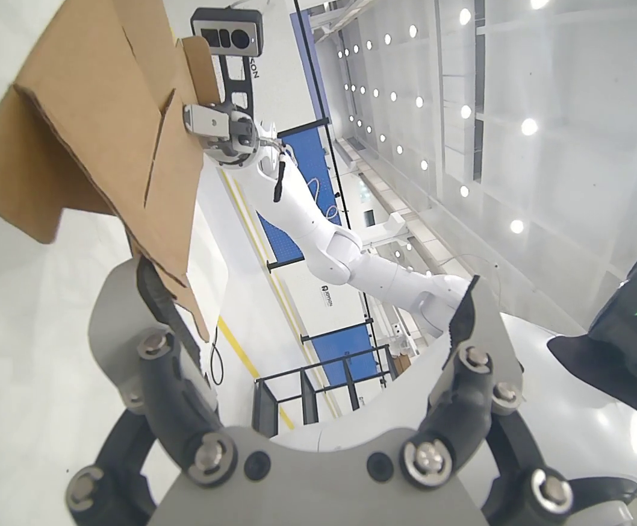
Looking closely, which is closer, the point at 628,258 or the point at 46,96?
the point at 46,96

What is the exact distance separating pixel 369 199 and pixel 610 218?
13.645ft

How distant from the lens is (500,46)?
3436mm

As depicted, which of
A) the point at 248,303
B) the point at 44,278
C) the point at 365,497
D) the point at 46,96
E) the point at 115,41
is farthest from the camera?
the point at 248,303

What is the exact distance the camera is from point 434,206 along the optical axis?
592.0 cm

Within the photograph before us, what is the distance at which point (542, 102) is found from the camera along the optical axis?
3.180 meters

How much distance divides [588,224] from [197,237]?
421.1 centimetres

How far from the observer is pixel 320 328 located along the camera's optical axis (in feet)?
13.615

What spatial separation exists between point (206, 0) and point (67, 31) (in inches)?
124.38

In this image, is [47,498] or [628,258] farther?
[628,258]

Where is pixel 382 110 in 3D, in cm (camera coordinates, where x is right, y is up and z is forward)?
(148.0, 351.6, 656.2)

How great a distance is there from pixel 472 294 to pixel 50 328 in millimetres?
344

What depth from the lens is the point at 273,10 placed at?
235.9cm

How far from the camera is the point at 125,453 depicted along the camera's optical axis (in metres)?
0.071

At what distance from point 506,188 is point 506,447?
16.383 ft

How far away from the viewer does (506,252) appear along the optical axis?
450.3 cm

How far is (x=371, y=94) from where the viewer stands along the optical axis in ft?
21.389

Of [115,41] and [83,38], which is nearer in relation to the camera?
[83,38]

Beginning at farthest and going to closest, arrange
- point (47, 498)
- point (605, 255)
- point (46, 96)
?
point (605, 255), point (47, 498), point (46, 96)

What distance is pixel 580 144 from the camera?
293.1cm

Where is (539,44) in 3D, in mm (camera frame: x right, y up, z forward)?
(2451, 2430, 2954)

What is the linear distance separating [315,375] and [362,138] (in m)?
5.667

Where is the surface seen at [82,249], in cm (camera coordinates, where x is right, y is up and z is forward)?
(-26.6, 1.5, 31.7)
